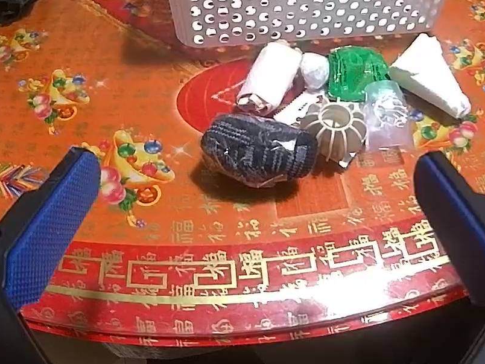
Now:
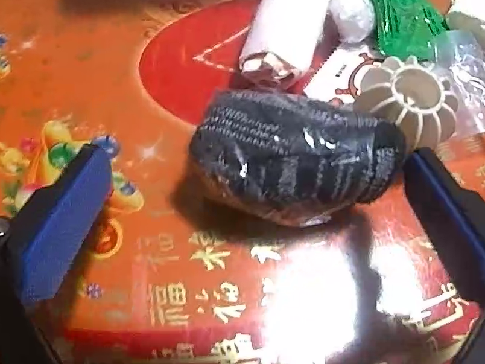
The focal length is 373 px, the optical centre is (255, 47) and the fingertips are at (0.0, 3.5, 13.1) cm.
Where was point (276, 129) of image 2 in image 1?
[245, 132]
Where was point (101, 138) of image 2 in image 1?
[151, 141]
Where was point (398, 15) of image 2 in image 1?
[347, 70]
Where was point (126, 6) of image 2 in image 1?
[168, 61]
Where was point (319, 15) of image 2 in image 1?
[291, 71]
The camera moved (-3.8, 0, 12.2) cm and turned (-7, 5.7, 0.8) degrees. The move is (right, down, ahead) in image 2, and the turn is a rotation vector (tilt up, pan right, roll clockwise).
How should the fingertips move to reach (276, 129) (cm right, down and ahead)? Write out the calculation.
Same point in image 1: (245, 132)
Lens distortion: small
With the camera's turn undone = (245, 132) rotated by (7, -5.7, -0.8) degrees = (209, 86)
Shift in x = 209 - 276 = -67 px
Pixels from centre = 209 - 255 = -46 px
Depth = (focal length * move right - pixels from centre * move ahead) / shift = (373 * (-3.8) - (-46) * 12.2) / (-67) = (-1417.4 - (-561.2)) / (-67) = -856.2 / (-67) = 12.8 cm
Right of the camera = (x - centre x) * depth / focal length = (276 - 255) * 12.8 / 373 = 0.7 cm
Down from the camera = (y - centre y) * depth / focal length = (129 - 47) * 12.8 / 373 = 2.8 cm
From the fingertips = (right, down, depth) - fingertips = (0.7, 2.8, 12.8) - (0.0, 3.5, 13.1) = (0.7, -0.7, -0.3) cm
Would the fingertips close on that exact spot? yes
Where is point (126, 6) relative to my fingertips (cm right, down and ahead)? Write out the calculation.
Same point in image 1: (168, 61)
Lens distortion: too large to triangulate
Depth by eye: about 25.0 cm
Right of the camera: about -9.1 cm
Down from the camera: about -2.9 cm
From the fingertips = (right, down, depth) - fingertips = (-9.1, -2.9, 25.0) - (0.0, 3.5, 13.1) = (-9.1, -6.4, 11.9) cm
Would the fingertips close on that exact spot? no
